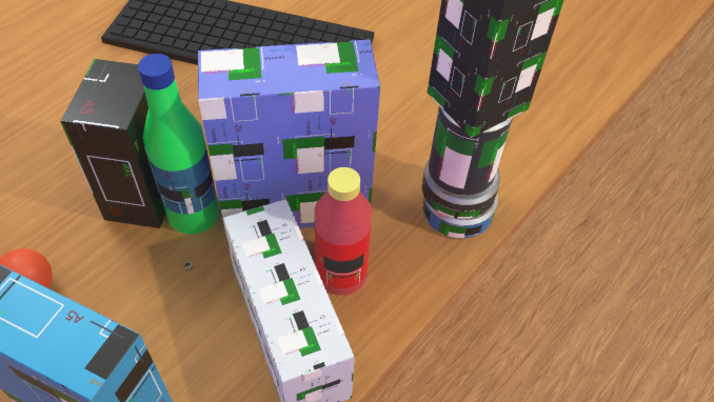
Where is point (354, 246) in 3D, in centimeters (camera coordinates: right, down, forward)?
(-0.3, 4.5, 70.3)

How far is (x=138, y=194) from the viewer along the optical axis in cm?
77.1

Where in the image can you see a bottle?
[342, 234]

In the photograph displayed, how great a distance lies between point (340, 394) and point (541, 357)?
1016 millimetres

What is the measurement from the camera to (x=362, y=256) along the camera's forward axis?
0.730 metres

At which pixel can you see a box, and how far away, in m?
(65, 366), 0.493 m

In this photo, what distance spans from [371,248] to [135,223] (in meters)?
0.273

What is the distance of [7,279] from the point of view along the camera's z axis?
533mm

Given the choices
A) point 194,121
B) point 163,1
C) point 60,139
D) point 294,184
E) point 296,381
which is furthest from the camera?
point 163,1

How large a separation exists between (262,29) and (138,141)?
0.350m

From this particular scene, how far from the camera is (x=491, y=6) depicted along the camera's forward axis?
0.568 metres

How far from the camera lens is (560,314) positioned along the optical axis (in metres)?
1.659

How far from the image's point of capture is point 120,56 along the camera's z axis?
99.0cm

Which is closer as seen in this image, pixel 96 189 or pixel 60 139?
pixel 96 189

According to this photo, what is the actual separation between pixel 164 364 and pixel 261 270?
15.2 centimetres

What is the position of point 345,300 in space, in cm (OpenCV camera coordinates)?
(-1.2, 10.8, 77.3)

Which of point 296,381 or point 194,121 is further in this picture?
point 194,121

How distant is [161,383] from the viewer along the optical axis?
1.902ft

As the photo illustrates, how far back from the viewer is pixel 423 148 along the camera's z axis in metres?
0.907
